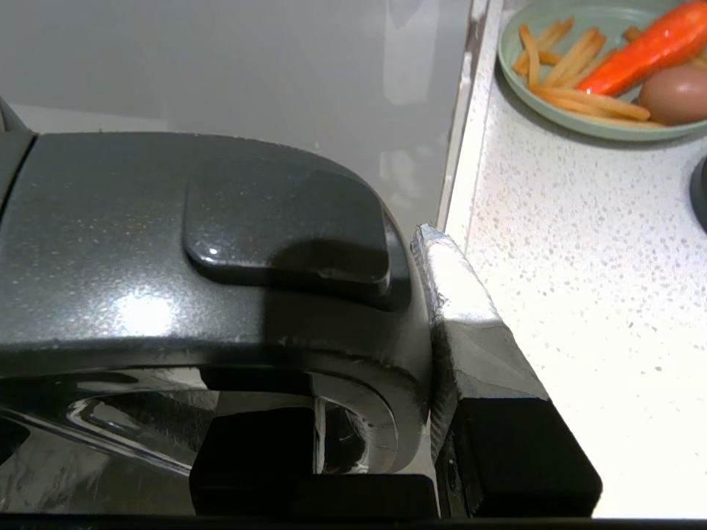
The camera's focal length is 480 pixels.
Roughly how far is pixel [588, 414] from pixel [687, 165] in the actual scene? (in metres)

0.222 m

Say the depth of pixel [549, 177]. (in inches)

15.0 in

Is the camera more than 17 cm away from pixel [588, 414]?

Yes

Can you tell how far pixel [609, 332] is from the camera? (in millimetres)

308 mm

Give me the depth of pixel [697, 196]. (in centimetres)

35.3 cm

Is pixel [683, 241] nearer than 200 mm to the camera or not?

No

